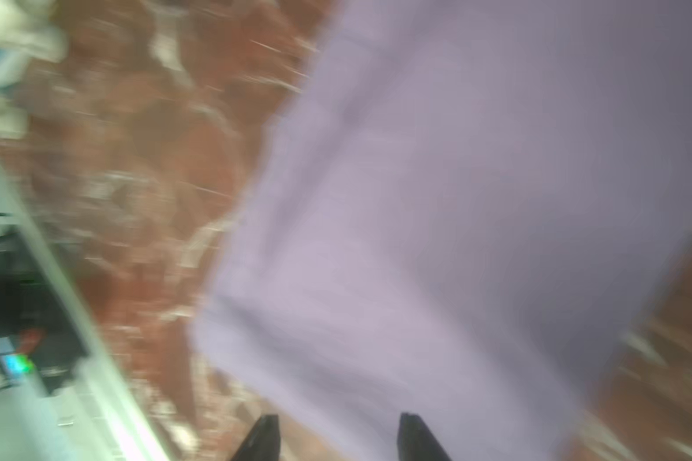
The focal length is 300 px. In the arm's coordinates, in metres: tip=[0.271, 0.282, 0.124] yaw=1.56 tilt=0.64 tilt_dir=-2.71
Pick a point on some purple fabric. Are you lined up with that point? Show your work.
Purple fabric: pixel (504, 153)
Going straight down, the gripper lands at: (391, 360)
Gap right in the image ≈ 0.074 m
Gap up in the image ≈ 0.125 m
Image right, in the arm's axes = (cos(yaw), sin(yaw)) = (cos(1.56), sin(1.56)) = (0.011, 1.000)
Image up, in the arm's axes = (-sin(yaw), cos(yaw)) = (-1.000, 0.011)
Move = gap right × image right + gap up × image up = 0.074 × (0.011, 1.000) + 0.125 × (-1.000, 0.011) = (-0.124, 0.075) m
New position = tip + move = (0.271, 0.282) + (-0.124, 0.075) = (0.147, 0.357) m
Distance to move = √((-0.124)² + 0.075²) = 0.145 m
Lined up (within 0.02 m)? 0.145 ≥ 0.02, so no
